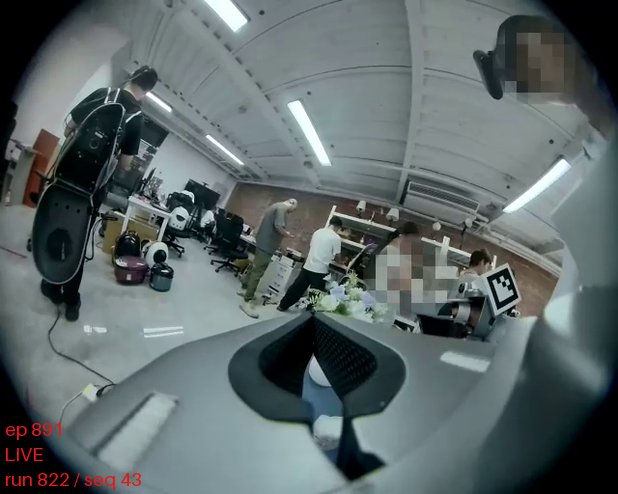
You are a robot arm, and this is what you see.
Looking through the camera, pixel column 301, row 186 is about 3.86m away.
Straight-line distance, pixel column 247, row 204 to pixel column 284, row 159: 2.10m.
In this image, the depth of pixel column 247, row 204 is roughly 4.47m.
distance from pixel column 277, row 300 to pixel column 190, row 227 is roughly 3.92m
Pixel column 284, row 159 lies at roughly 3.14m from the camera.
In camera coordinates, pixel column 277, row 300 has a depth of 2.39m.
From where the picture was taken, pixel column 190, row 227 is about 3.87m away.
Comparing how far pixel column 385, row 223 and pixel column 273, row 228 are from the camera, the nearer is pixel column 273, row 228.
